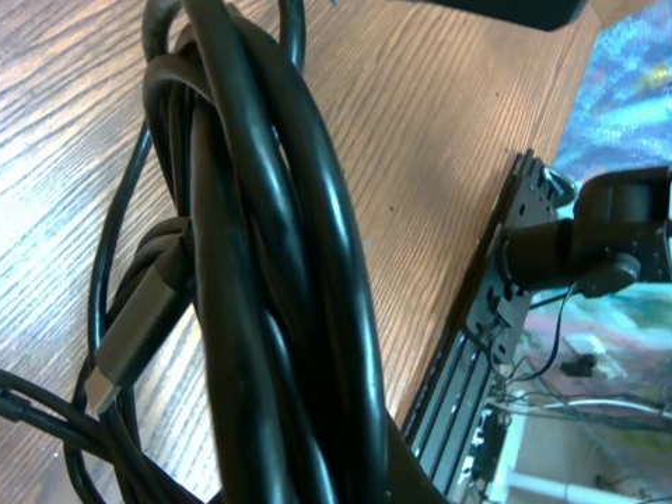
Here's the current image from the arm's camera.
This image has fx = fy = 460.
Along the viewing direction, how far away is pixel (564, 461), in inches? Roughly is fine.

71

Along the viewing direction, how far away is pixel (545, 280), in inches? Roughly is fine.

16

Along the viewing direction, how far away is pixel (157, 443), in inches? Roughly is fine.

11

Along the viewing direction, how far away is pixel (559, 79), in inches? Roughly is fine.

25

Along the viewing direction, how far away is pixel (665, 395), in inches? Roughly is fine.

56

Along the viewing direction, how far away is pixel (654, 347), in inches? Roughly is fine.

52

